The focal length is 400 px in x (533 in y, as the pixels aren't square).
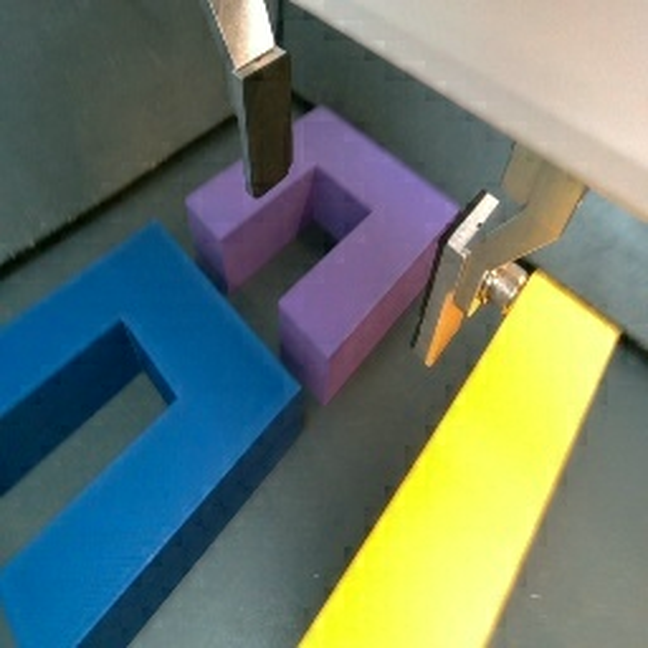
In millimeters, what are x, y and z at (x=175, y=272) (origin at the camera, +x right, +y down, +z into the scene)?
(-62, -18, 174)

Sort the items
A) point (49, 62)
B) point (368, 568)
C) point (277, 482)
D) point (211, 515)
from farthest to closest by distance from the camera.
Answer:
point (49, 62) → point (277, 482) → point (211, 515) → point (368, 568)

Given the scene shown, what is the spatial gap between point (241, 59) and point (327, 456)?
12.2cm

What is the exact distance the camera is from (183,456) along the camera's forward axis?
0.445ft

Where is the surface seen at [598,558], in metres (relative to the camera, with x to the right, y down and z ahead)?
(0.112, 0.069, 0.156)

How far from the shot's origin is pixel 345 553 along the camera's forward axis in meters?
0.152

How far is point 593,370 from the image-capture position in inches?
5.96

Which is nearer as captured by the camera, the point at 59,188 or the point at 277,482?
the point at 277,482

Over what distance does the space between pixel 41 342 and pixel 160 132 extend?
133 millimetres

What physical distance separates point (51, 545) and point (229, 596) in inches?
2.34

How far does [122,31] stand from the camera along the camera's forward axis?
22.8cm

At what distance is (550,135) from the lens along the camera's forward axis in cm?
6.1

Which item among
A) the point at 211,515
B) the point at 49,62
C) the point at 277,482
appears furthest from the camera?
the point at 49,62

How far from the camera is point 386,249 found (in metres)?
0.187

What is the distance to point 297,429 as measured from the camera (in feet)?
0.550

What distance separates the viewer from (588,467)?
0.569 feet

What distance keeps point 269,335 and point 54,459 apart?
100 mm

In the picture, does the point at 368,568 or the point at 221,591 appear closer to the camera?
the point at 368,568

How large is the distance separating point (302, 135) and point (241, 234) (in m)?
0.064

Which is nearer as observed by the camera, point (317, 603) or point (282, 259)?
point (317, 603)

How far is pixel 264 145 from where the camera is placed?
15.9 centimetres

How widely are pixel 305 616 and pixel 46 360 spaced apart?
0.397 ft

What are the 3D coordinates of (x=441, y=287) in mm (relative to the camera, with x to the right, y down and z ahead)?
(36, -9, 115)
